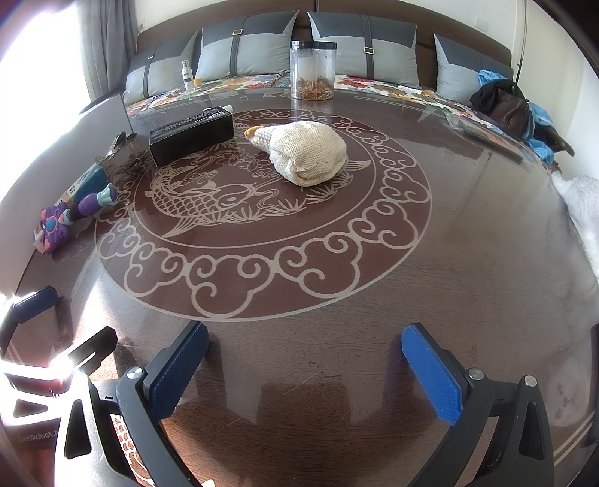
the surface at (302, 100) z-depth	34.7 cm
true distance the surface at (373, 250) to the surface at (297, 278)	5.3 cm
nearest to cam (the surface at (373, 250)|the surface at (437, 176))	the surface at (373, 250)
the surface at (187, 251) distance from the surface at (214, 251)	2.1 cm
3D dist the surface at (373, 228) to the surface at (437, 176)	12.3 cm
